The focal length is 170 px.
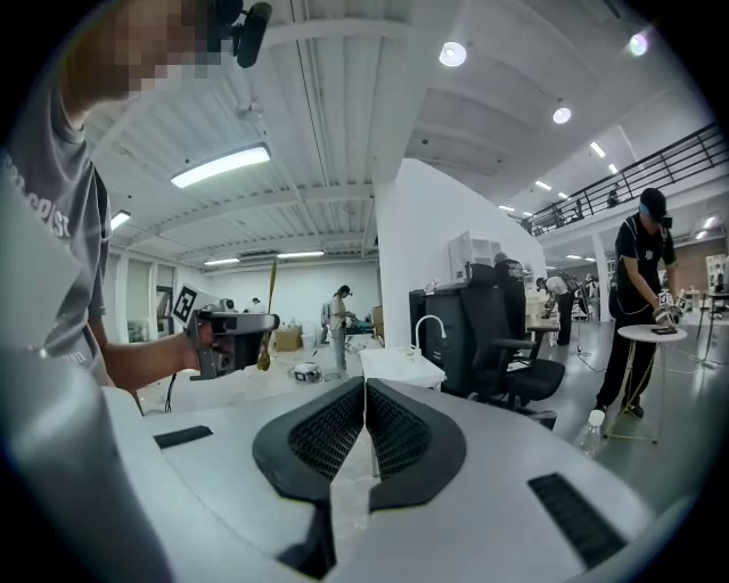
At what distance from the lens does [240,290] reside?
4.341 meters

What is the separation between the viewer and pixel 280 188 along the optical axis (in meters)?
2.028

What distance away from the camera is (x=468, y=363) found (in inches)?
47.67

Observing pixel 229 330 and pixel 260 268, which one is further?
pixel 260 268

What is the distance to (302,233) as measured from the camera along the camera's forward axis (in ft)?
11.793

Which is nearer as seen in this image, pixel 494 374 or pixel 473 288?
pixel 494 374

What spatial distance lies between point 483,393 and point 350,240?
3551 mm

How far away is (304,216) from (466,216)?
2935mm

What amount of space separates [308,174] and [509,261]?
2814 mm

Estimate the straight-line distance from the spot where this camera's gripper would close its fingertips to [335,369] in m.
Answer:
3.200

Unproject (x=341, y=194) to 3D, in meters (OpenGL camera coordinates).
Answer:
(-0.333, 1.329, -2.127)

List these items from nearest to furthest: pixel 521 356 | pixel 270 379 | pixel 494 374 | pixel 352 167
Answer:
1. pixel 494 374
2. pixel 521 356
3. pixel 352 167
4. pixel 270 379

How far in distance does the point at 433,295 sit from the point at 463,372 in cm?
72.3

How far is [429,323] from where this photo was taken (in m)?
1.623

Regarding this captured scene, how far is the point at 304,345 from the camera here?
4.522 metres

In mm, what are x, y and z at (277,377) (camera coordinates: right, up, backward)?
(-1510, -1458, -2575)

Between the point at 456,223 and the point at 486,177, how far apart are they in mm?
5456

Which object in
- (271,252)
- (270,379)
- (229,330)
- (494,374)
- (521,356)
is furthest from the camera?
(271,252)

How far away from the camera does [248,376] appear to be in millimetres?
2530

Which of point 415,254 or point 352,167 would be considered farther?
point 415,254

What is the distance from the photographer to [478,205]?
8.955ft

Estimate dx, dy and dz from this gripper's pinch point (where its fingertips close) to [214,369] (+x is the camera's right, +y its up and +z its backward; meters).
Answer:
(-0.229, -0.068, -0.097)

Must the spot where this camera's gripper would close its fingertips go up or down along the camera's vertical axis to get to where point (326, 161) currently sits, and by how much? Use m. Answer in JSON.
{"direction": "up", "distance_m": 1.558}

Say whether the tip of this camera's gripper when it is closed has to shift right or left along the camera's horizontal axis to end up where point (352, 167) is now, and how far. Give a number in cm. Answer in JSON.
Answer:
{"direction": "left", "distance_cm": 15.4}

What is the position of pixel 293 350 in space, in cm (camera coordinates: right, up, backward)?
(-188.4, -150.7, -415.6)

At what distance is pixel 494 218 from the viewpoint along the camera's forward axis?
2.739m

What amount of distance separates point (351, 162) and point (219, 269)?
16.079 ft
